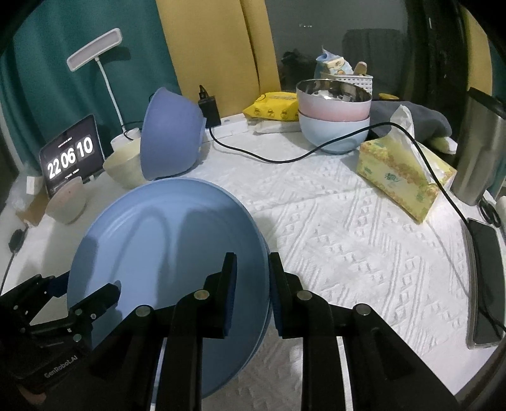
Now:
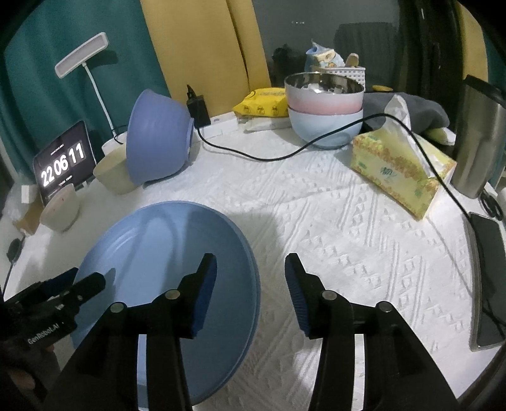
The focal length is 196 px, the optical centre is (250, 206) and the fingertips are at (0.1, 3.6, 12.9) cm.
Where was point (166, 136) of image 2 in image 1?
[179, 134]
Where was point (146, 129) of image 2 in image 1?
[161, 126]
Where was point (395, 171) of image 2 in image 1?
[399, 177]
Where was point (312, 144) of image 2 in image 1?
[321, 149]
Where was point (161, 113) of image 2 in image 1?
[176, 111]
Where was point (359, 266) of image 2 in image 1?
[363, 264]
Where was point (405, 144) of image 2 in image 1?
[409, 151]
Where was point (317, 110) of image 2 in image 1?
[326, 116]
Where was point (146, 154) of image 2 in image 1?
[159, 150]
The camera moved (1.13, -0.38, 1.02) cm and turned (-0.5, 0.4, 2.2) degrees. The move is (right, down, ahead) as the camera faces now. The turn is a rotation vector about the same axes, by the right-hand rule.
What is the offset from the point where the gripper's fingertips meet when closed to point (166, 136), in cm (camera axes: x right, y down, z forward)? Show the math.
In image 1: (179, 134)
Lens distortion: too large to triangulate
Depth by eye ≈ 23.9 cm
Right of the camera ≈ -11.6 cm
Down from the camera ≈ -9.7 cm
Offset = (right, down, depth) - fingertips = (-11.6, -9.7, 23.9) - (0.1, 3.6, 12.9) = (-11.7, -13.3, 11.0) cm
Between the fingers? no
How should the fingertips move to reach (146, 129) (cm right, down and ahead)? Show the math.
In image 1: (161, 126)
Lens distortion: too large to triangulate
Depth by eye ≈ 21.8 cm
Right of the camera ≈ -13.8 cm
Down from the camera ≈ -10.3 cm
Offset = (right, down, depth) - fingertips = (-13.8, -10.3, 21.8) - (0.1, 3.6, 12.9) = (-13.9, -13.9, 8.9) cm
Between the fingers? no
